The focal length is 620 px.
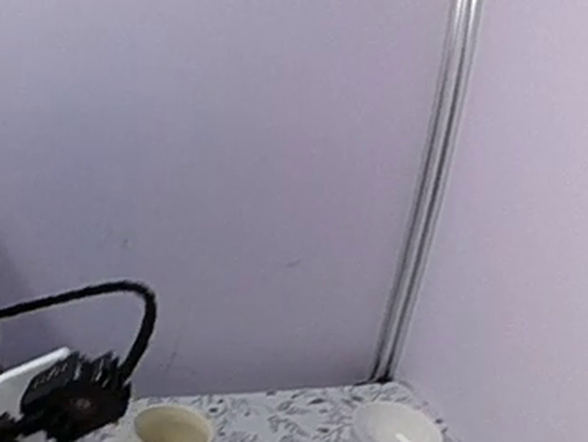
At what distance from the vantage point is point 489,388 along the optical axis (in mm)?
793

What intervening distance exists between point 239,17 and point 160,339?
456mm

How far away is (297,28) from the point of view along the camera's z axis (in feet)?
2.57

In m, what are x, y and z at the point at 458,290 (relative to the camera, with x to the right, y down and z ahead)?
(0.240, 0.098, 0.873)

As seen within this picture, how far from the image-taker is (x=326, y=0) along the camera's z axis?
0.79 m

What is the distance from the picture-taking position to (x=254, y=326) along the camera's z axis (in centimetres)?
90.5

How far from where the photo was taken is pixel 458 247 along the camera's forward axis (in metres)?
0.88

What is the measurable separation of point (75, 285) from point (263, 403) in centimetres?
31.0

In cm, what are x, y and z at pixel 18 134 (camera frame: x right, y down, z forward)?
(-33.0, -11.0, 69.2)

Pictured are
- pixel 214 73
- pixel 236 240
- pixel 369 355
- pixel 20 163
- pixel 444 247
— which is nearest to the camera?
pixel 20 163

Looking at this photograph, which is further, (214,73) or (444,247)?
(444,247)

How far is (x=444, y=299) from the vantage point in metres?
0.90

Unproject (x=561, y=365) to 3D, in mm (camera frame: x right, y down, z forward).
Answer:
(324, 164, 680)

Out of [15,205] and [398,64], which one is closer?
[15,205]

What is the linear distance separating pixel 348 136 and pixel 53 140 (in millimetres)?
398

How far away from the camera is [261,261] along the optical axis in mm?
874

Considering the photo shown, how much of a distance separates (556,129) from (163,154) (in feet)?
1.62

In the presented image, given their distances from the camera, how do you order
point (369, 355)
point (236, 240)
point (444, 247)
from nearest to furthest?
point (236, 240)
point (444, 247)
point (369, 355)

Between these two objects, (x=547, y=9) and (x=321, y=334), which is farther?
(x=321, y=334)

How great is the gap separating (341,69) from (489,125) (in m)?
0.22

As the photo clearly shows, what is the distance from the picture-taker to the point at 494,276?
0.81 metres

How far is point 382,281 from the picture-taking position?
96.8 cm

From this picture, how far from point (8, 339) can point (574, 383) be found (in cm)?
72.8
